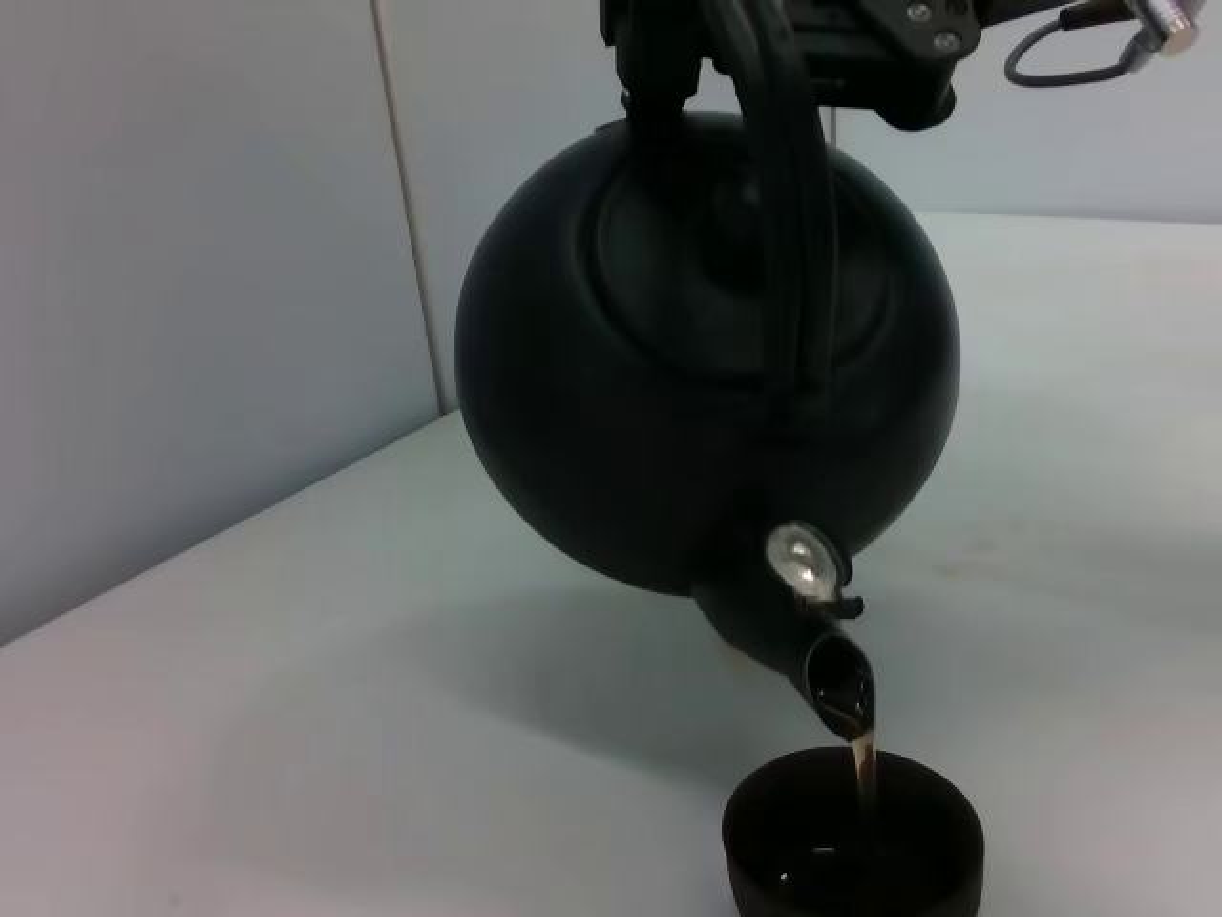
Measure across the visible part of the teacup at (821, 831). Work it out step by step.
Physical size ~ 5.2 cm
Edge pixels: (722, 831), (982, 831)
Size in the image = 982 - 722 = 260 px
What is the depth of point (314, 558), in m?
0.425
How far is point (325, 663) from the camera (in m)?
0.361
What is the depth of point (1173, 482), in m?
0.409
